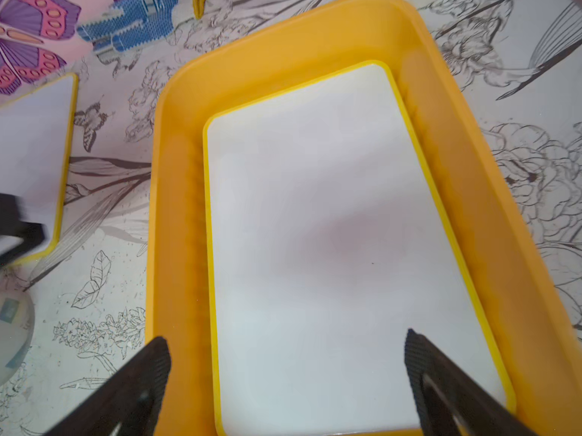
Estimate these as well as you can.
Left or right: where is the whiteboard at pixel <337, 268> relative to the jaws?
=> right
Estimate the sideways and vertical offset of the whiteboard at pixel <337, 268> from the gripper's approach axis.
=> right by 44 millimeters; down by 60 millimeters
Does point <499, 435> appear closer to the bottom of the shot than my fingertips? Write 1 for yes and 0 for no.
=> 1
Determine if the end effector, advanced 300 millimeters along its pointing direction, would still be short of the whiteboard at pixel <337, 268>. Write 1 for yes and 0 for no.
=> 0
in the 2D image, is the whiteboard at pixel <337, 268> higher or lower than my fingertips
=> higher
